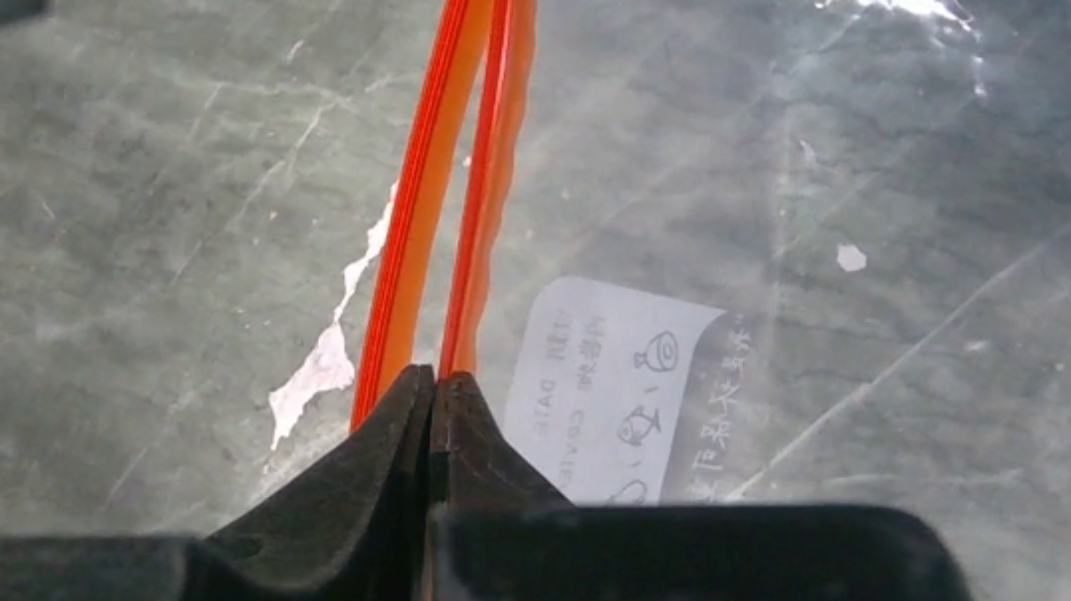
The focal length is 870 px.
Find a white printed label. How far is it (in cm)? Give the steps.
Pixel: (610, 333)
Edge pixels: (516, 367), (677, 415)
Size in pixels = sqrt((677 - 516)^2 + (415 - 367)^2) = 168 px
Actual size: about 4.5 cm
Distance = focal length * actual size / size in pixels = 870 * 4.5 / 168 = 23.3 cm
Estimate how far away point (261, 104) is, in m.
0.258
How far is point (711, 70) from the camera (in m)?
0.230
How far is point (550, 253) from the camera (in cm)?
23.8
